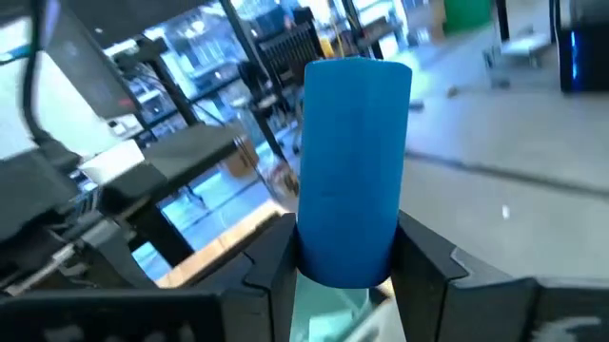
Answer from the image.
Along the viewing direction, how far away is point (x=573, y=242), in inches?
Looks like 53.6 in.
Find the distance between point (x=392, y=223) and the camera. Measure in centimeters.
Point (x=392, y=223) sits about 8.7 cm away.
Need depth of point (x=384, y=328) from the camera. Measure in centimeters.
Looks like 34.7 cm.
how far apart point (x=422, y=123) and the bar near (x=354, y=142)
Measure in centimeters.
It comes to 311.5 cm.
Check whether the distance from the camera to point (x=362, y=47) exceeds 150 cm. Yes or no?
yes
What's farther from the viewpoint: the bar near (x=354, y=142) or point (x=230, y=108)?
It would be point (x=230, y=108).
